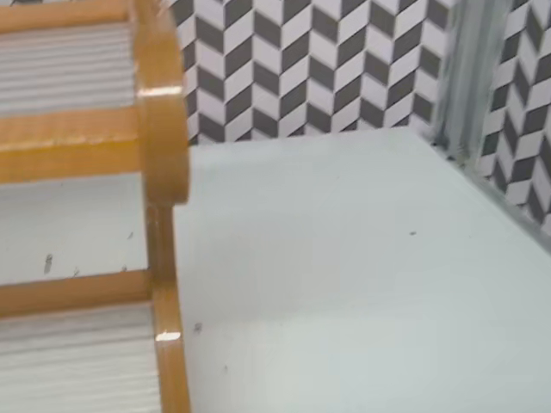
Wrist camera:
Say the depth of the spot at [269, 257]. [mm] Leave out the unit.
372

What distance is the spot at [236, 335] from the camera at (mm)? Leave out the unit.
309

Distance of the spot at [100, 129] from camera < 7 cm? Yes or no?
no

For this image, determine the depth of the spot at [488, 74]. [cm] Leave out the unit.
56.7

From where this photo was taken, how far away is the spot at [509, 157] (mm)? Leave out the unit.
567

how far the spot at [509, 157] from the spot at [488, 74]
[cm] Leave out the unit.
6.9

